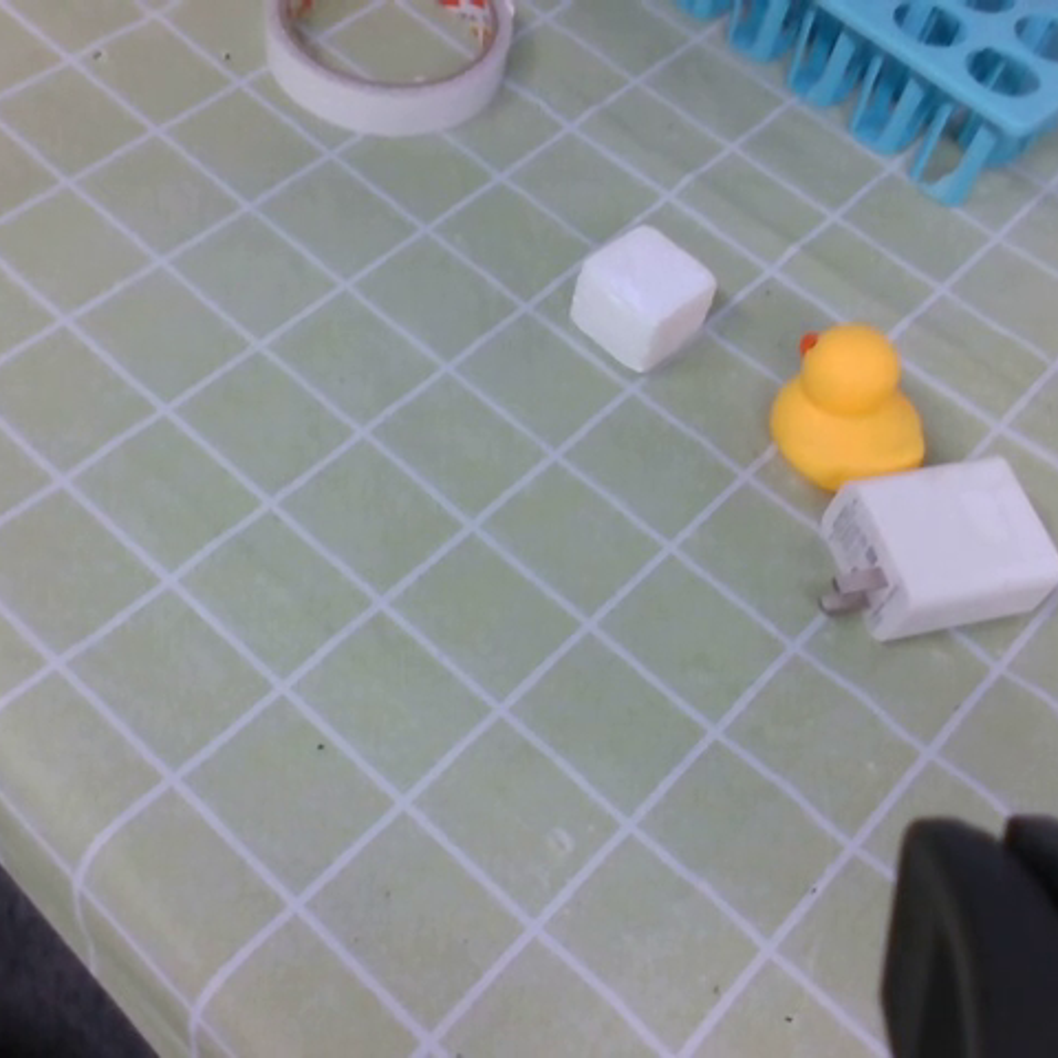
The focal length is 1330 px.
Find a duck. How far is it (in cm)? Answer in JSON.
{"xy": [845, 406], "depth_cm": 42.6}
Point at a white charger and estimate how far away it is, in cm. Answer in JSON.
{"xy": [940, 554], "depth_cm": 39.8}
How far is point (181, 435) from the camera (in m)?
0.431
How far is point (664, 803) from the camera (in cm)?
38.1
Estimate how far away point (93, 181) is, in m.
0.485
